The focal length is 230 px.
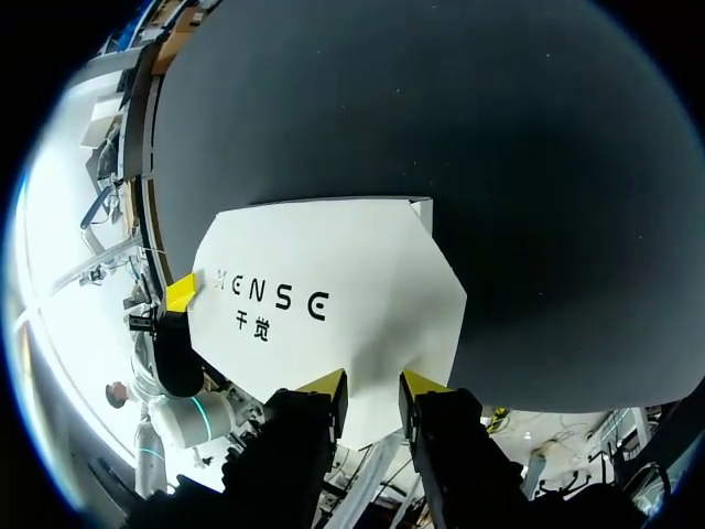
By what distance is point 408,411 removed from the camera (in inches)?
3.37

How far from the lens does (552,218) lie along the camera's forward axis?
0.108 m

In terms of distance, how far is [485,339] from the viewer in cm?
16.0

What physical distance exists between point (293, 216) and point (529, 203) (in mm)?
156

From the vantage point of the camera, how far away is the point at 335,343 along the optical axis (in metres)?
0.131

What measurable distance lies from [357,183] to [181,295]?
207mm

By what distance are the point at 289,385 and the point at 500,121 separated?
0.730 feet

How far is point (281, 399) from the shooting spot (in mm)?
74

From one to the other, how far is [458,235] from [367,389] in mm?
113

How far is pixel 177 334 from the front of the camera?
20.9 centimetres

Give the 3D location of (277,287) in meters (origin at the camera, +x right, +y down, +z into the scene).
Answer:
(-0.063, 0.004, 0.150)

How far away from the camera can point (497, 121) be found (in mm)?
101

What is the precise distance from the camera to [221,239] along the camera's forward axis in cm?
18.7

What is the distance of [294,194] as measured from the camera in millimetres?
189

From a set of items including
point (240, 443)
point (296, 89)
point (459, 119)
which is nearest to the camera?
point (459, 119)

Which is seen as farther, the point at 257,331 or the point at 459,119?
the point at 257,331

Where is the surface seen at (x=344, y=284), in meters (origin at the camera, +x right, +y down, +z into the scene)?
(-0.014, 0.002, 0.130)

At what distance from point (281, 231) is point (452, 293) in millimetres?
119

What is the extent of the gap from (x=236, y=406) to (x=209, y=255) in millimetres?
3203

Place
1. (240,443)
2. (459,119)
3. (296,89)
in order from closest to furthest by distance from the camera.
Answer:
1. (459,119)
2. (296,89)
3. (240,443)

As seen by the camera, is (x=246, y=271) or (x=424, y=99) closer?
(x=424, y=99)

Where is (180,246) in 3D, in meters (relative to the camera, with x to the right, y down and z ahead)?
(-0.408, -0.076, 0.373)

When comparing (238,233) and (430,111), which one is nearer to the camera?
(430,111)
